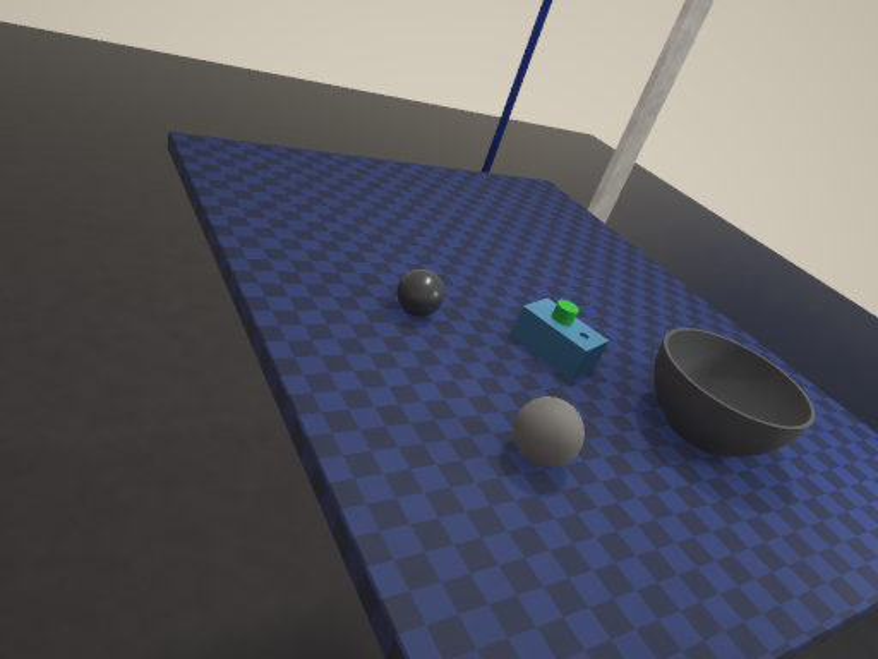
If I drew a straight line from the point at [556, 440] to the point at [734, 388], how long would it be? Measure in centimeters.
roughly 35 centimeters
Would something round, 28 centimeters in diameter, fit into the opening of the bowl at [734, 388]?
no
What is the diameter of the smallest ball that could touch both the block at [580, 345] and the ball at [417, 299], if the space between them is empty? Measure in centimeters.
roughly 10 centimeters
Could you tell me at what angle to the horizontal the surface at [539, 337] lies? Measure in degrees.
roughly 90°
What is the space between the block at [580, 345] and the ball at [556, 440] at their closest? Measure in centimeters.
roughly 13 centimeters
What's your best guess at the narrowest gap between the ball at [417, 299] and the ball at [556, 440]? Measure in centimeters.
roughly 18 centimeters
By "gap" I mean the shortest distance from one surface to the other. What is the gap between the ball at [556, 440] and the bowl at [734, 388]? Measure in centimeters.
roughly 14 centimeters
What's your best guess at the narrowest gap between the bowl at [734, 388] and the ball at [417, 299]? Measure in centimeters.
roughly 26 centimeters
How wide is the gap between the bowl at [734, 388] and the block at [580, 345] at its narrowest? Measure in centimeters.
roughly 6 centimeters
